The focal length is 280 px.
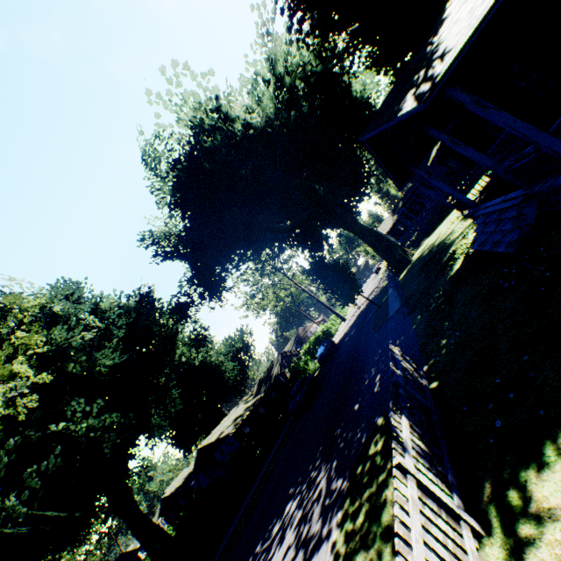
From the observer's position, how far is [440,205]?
3178 centimetres

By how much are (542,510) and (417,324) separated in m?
9.53

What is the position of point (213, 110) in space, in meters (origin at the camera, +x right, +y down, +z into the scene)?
(-5.87, -14.93, 24.56)

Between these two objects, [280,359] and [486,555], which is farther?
[280,359]

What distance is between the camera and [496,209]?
32.4ft

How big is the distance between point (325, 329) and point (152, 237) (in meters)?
33.7

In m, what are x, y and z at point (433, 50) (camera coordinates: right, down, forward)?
(4.30, -6.47, 7.89)

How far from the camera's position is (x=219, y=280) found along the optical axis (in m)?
30.7

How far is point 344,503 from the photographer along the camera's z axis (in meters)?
6.98

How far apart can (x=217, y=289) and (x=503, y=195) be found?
88.2 ft

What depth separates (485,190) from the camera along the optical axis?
1421cm

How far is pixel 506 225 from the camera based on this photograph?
915 centimetres

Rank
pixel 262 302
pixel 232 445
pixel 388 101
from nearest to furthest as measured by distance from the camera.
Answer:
pixel 388 101 → pixel 232 445 → pixel 262 302

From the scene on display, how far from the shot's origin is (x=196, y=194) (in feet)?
82.1

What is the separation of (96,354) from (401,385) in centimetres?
2506

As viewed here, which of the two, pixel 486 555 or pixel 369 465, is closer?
pixel 486 555

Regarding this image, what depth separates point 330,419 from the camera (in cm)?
1385

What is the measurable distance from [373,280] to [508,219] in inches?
2295

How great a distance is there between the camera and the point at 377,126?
9.25m

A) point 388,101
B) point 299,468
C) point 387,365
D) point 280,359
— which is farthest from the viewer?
point 280,359

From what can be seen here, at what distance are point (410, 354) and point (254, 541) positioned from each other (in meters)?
9.73

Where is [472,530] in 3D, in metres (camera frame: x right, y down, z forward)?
(2.49, 3.25, 3.64)
